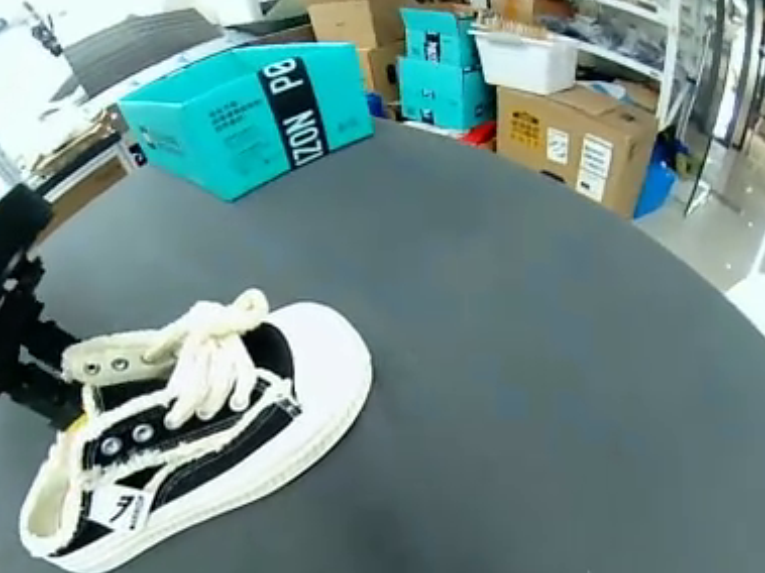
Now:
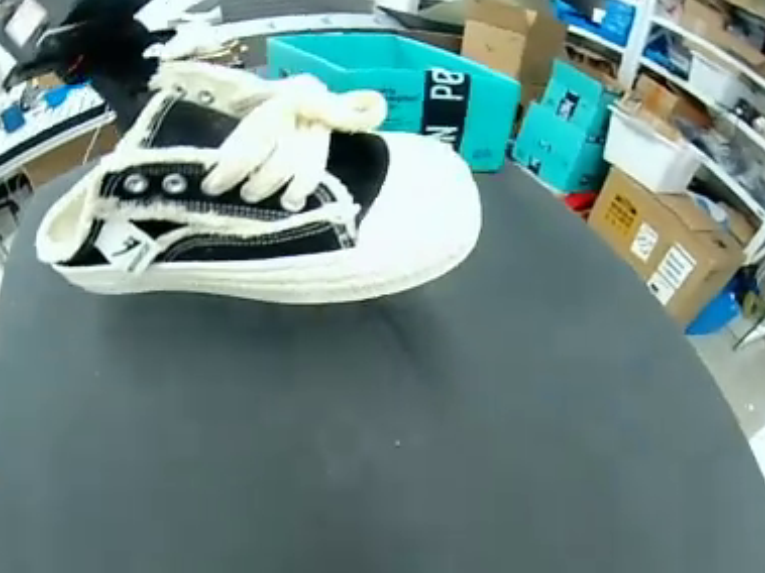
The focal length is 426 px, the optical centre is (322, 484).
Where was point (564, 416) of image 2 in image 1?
[503, 336]
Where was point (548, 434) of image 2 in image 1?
[491, 360]
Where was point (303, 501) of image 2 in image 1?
[265, 515]
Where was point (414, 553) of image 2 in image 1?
[386, 528]
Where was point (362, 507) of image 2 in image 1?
[321, 501]
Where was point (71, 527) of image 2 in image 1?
out of view
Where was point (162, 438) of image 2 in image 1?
hidden
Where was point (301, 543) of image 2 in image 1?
[274, 556]
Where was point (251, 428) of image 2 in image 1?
hidden
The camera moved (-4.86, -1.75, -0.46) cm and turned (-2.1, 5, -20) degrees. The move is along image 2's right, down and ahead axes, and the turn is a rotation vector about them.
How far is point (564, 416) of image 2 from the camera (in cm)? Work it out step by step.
In image 1: (503, 336)
Lens distortion: too large to triangulate
Depth ~ 28.5 cm
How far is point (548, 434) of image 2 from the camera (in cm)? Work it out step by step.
In image 1: (491, 360)
Lens distortion: too large to triangulate
Depth ~ 27.9 cm
